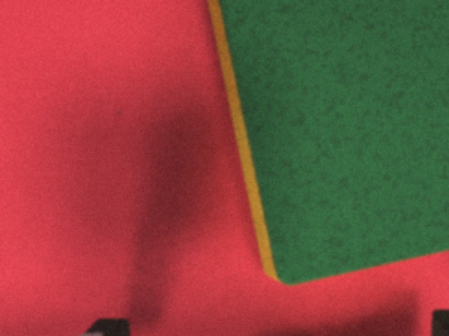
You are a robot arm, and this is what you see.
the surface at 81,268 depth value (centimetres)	13.7
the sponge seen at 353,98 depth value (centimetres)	11.0
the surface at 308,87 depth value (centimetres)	11.0
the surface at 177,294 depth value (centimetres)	13.6
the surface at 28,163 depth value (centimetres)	14.1
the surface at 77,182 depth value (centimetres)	14.0
